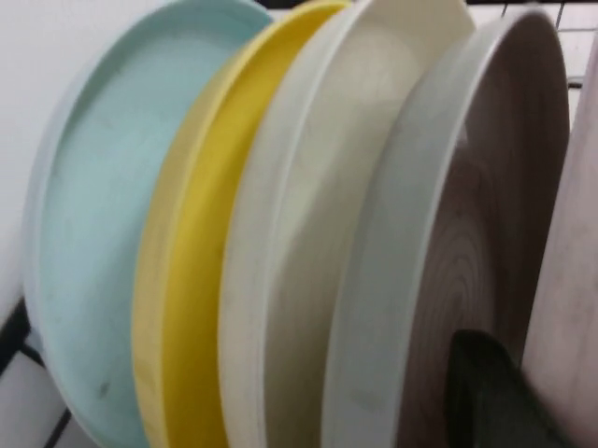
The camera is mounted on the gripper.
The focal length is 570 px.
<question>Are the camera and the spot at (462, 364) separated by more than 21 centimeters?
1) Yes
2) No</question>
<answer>2) No</answer>
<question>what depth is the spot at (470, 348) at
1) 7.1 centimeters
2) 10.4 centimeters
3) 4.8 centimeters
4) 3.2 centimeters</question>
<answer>2) 10.4 centimeters</answer>
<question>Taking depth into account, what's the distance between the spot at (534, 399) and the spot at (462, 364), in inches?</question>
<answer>0.7 inches</answer>
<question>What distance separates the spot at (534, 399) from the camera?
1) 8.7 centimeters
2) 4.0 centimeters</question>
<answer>1) 8.7 centimeters</answer>
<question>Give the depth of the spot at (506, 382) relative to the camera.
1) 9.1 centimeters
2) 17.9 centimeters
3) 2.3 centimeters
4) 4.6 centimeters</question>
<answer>1) 9.1 centimeters</answer>
